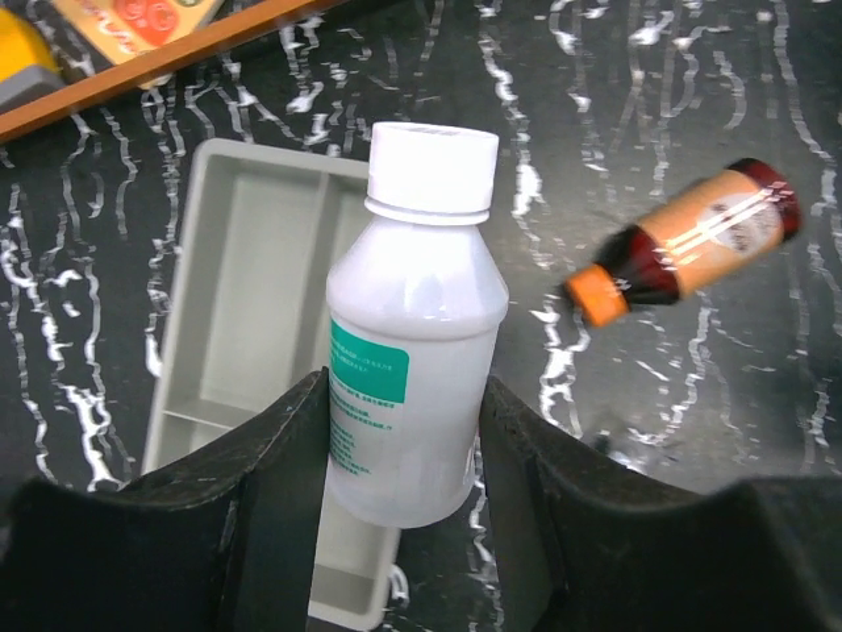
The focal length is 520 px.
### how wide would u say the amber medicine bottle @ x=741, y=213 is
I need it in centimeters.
4.0

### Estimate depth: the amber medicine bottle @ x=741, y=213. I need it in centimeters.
22.2

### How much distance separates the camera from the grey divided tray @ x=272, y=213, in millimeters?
298

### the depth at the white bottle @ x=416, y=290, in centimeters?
11.2

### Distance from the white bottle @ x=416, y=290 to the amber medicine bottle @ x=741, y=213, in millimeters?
184

